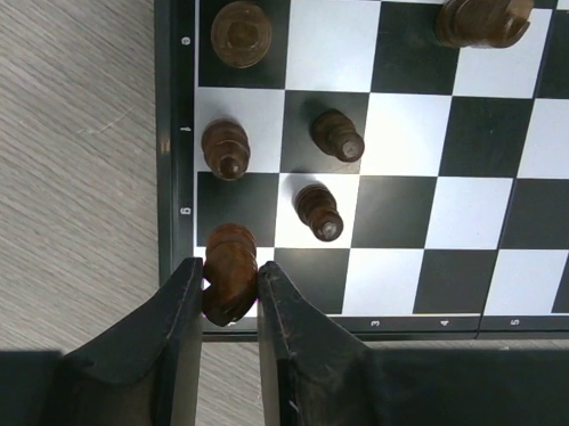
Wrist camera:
Which sits in front relative to the camera, point (185, 334) or point (537, 76)?
Answer: point (185, 334)
Given point (245, 38) and point (171, 0), return the one farther from the camera.
Answer: point (171, 0)
please estimate depth for point (421, 250)
(Unit: mm)
Answer: 212 mm
Estimate the true distance between point (421, 250) and point (537, 76). (Unit: mm)
Answer: 79 mm
Which sits further from the lens, point (123, 224) or point (463, 8)?
Answer: point (123, 224)
